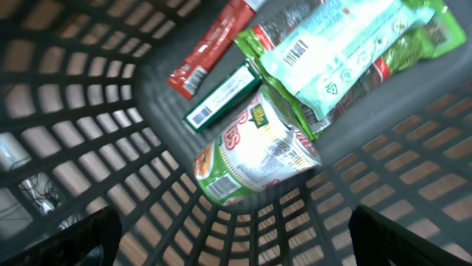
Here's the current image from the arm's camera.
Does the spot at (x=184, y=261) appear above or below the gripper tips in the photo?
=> below
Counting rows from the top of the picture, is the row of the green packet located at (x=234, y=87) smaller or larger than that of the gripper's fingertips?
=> smaller
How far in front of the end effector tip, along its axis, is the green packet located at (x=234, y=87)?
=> 6.8 inches
